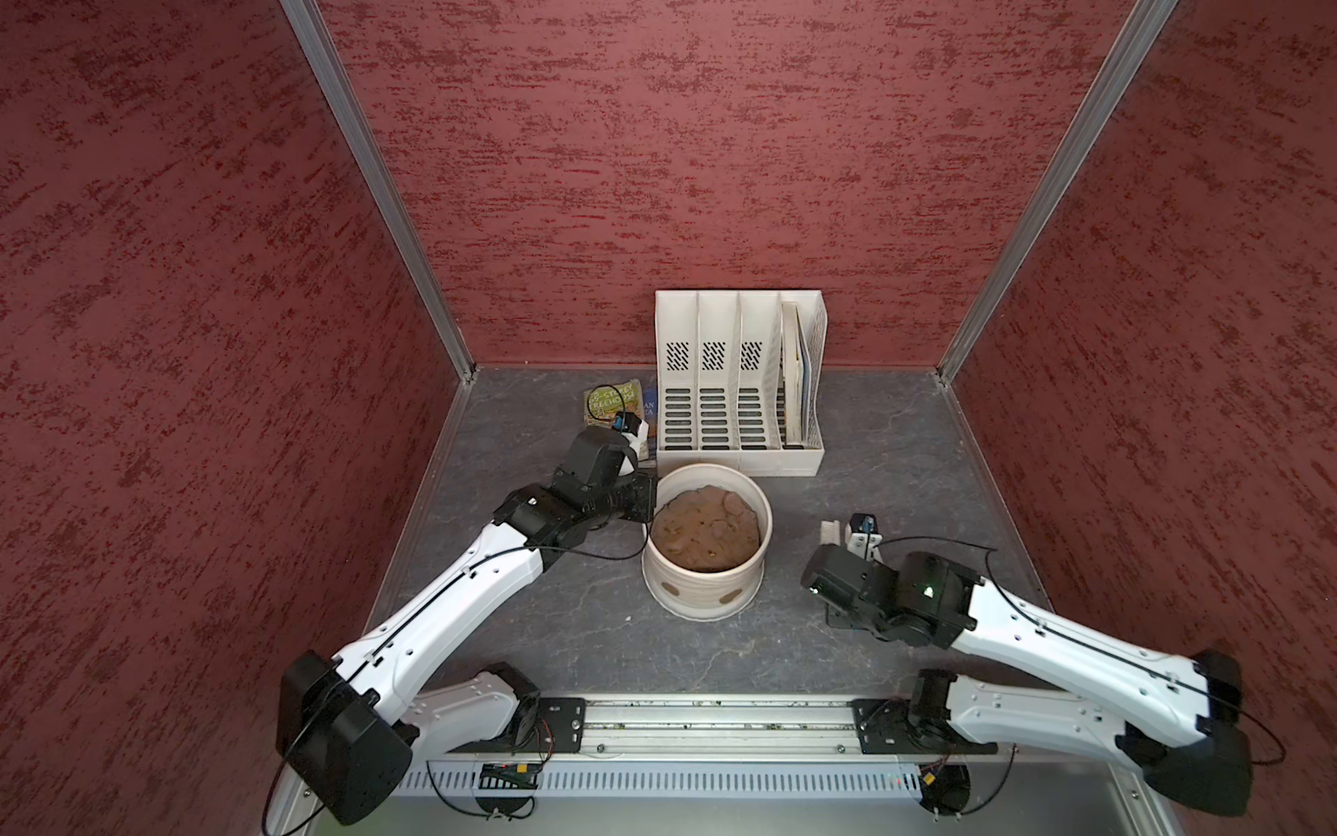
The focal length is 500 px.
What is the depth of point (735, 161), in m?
0.881
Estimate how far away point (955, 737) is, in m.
0.641
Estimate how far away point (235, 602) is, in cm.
63.1
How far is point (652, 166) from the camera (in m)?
0.888
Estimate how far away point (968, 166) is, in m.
0.892
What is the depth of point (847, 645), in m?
0.838
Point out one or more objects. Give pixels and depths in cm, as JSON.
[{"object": "books in organizer", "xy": [796, 367], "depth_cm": 91.8}, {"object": "white file organizer rack", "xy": [741, 375], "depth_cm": 116.4}, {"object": "aluminium mounting rail", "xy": [624, 736], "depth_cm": 75.3}]
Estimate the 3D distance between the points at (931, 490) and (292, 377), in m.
1.126
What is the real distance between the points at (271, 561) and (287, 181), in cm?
52.8
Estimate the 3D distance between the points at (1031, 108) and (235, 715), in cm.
144.4
